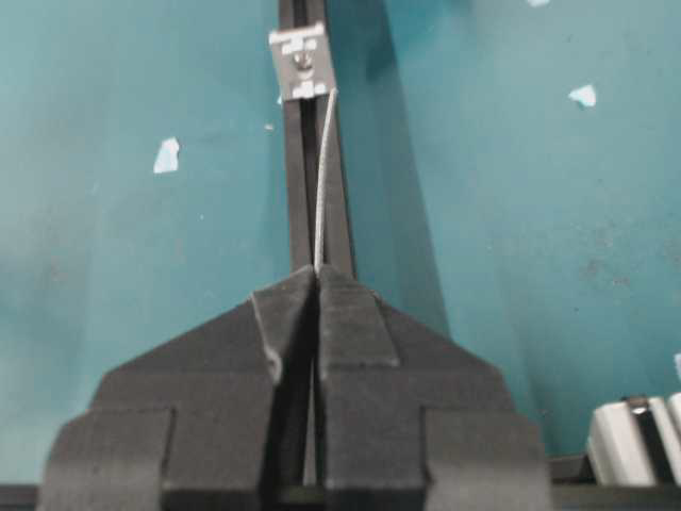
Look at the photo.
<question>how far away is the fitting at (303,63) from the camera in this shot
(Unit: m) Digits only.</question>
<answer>0.243</answer>
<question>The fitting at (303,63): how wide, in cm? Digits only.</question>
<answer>2.0</answer>
